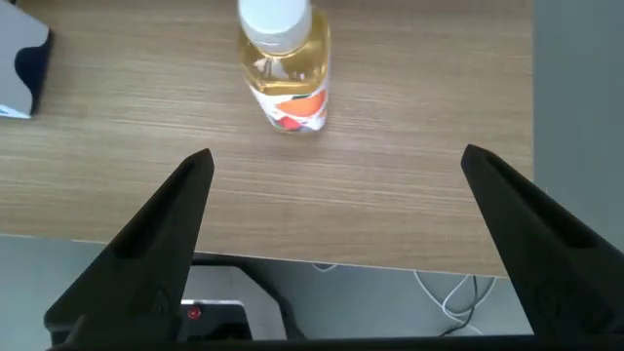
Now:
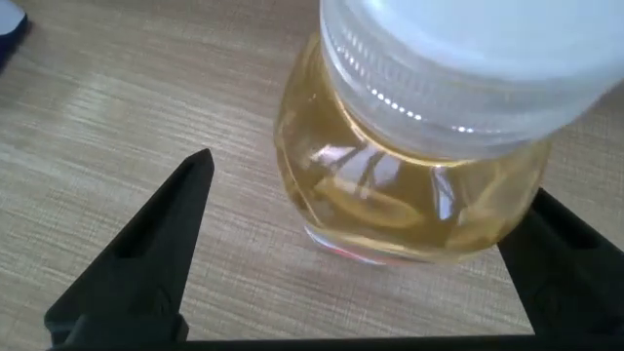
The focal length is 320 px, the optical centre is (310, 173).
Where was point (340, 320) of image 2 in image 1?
[300, 167]
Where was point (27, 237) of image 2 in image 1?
[110, 167]
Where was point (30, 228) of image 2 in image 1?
[109, 162]
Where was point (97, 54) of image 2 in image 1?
[107, 45]
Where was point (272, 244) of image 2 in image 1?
[254, 137]
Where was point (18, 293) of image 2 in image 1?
[117, 197]
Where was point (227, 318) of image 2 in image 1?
[239, 181]
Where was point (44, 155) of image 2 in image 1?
[99, 118]
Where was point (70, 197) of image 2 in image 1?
[126, 139]
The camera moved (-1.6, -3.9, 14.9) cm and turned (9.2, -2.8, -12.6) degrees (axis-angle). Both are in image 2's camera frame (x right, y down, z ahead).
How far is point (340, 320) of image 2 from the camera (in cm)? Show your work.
In image 1: (300, 167)
Lens distortion: small
Corrected for the turn = (300, 167) rotated by (-9.2, 2.8, 12.6) degrees = (311, 218)
Parallax in y = 218 - 320 = -102 px
Pixels from centre = 218 - 173 = 45 px
Depth = (focal length * move down - pixels from centre * move ahead) / parallax = (320 * (-3.9) - 45 * 14.9) / (-102) = (-1248 - 670.5) / (-102) = -1918.5 / (-102) = 18.8 cm
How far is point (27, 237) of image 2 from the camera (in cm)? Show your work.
In image 1: (110, 167)
Lens distortion: small
Corrected for the turn = (110, 167) rotated by (-9.2, 2.8, 12.6) degrees = (132, 177)
Parallax in x = 132 - 27 = 105 px
Pixels from centre = 132 - 310 = -178 px
Depth = (focal length * move right - pixels from centre * move ahead) / parallax = (320 * (-1.6) - (-178) * 14.9) / 105 = (-512 - (-2652.2)) / 105 = 2140.2 / 105 = 20.4 cm
